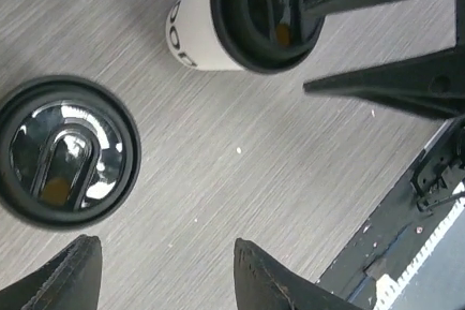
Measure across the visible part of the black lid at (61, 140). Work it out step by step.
Real span ~ 8.3 cm
Edges: (61, 76), (61, 229)
Span in the image = 229 - 76 = 153 px
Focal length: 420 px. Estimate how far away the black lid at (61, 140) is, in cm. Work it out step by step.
Depth = focal length * real span / span in the image = 420 * 8.3 / 153 = 22.8 cm
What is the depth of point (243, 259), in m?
0.128
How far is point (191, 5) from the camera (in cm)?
30.3
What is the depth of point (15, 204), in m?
0.221
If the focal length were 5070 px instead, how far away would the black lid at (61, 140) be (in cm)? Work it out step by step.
Depth = focal length * real span / span in the image = 5070 * 8.3 / 153 = 275.0 cm
